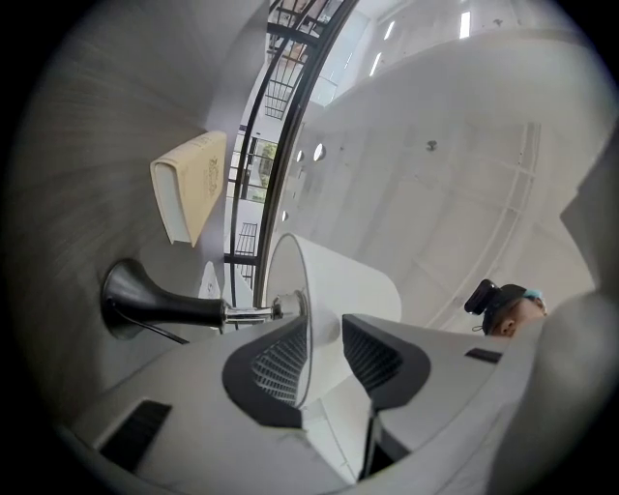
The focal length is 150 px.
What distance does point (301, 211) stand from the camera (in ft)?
21.20

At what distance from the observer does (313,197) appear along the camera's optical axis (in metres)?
5.74

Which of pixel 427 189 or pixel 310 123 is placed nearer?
pixel 427 189

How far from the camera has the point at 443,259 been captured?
1.86 m

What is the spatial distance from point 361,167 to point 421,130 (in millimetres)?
1793

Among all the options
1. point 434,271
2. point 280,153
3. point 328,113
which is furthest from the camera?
point 328,113

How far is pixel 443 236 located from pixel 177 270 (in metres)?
2.91

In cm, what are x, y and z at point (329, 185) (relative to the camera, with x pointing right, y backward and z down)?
(58.1, -487.1, -215.6)

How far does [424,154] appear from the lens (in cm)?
204.2

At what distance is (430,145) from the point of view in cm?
176.4

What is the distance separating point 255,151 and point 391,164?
512.5 cm

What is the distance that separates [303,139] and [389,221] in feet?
18.46

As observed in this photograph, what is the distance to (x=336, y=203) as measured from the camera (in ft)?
15.42

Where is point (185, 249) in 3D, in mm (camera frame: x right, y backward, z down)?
(-304, -283, 8)

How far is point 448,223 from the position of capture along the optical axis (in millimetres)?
1805

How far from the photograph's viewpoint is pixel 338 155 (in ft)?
13.93

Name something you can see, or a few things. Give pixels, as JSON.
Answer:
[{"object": "white shade", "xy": [353, 279]}]

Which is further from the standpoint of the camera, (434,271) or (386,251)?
(386,251)
